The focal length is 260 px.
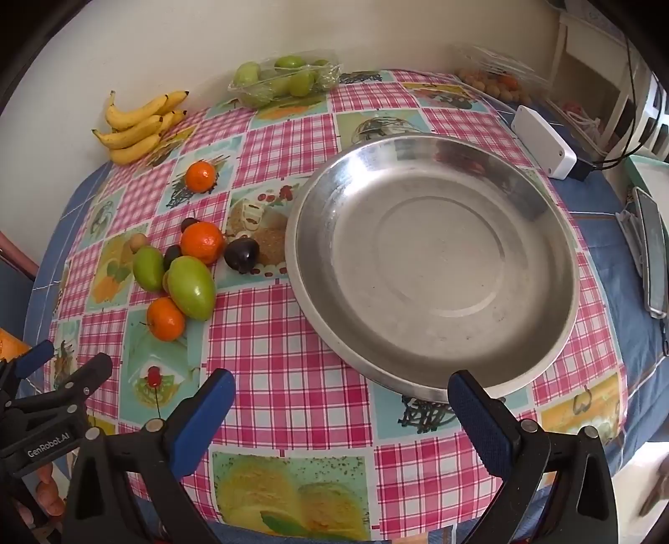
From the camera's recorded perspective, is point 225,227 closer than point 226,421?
No

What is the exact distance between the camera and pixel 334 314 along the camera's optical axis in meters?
0.17

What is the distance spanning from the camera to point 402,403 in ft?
0.51

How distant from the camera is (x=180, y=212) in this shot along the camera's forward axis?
255 mm

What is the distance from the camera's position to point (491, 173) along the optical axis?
0.20m

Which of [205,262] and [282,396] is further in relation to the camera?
[205,262]

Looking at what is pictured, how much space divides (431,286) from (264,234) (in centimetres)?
15.1

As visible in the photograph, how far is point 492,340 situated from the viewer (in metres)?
0.16

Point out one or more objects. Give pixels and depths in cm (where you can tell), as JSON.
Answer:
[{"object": "steel bowl", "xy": [540, 234], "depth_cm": 17.5}, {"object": "phone", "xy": [652, 255]}, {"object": "white box", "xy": [544, 142]}]

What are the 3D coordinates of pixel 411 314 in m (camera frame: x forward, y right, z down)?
(0.179, 0.052, 0.014)

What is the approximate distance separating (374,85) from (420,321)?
40.8 cm

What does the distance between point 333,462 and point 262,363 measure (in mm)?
86

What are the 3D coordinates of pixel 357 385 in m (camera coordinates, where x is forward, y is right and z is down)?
(0.164, 0.012, 0.060)

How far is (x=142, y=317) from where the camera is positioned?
0.21 m

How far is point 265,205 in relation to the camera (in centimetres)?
23.5

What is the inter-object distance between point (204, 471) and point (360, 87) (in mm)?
541

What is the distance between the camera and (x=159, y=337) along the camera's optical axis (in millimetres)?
172

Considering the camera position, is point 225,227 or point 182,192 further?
point 182,192
